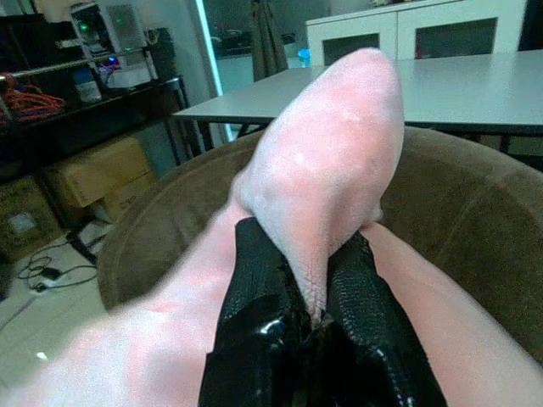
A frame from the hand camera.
From the camera's point of view, which is nearer: the point at (307,235) or the point at (474,165)?
The point at (307,235).

Measure the point at (384,39) to the pink fabric at (331,160), straight line. Say it as you would aloud.
One hundred thirty-three centimetres.

Distance between the point at (319,137) and the point at (389,164) please
Say it as you would aloud.
Two centimetres.

Find the distance between the pink fabric at (331,160) and the camera. Say it as you would aloud.
Seven centimetres.

Depth check: is the point at (319,137) in front of the point at (384,39) from the camera's point of view?
Yes.

Say whether the point at (335,202) is located less than 3.7 centimetres from the camera that shot this.
No.

